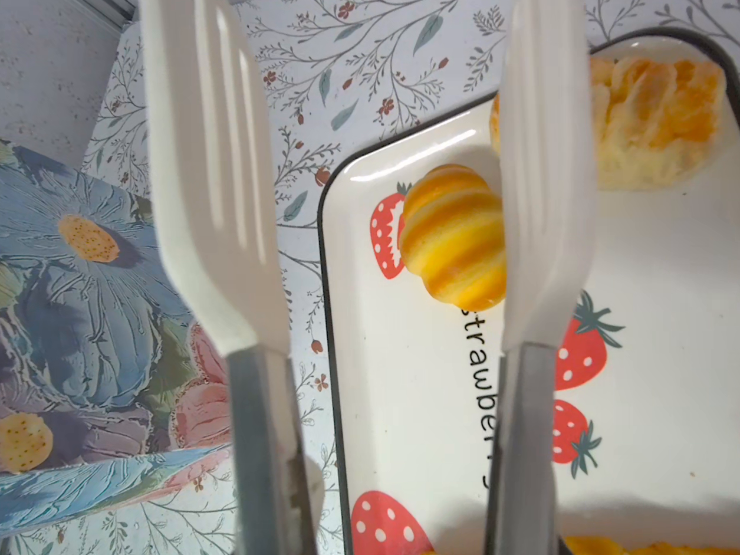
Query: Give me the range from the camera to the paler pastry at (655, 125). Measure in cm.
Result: 18.1
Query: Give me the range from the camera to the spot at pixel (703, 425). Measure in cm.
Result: 18.0
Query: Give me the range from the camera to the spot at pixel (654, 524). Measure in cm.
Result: 18.2
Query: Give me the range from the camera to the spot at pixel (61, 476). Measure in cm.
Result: 21.4
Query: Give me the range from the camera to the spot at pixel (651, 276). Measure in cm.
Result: 20.5
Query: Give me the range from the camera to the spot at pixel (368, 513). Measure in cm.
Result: 25.4
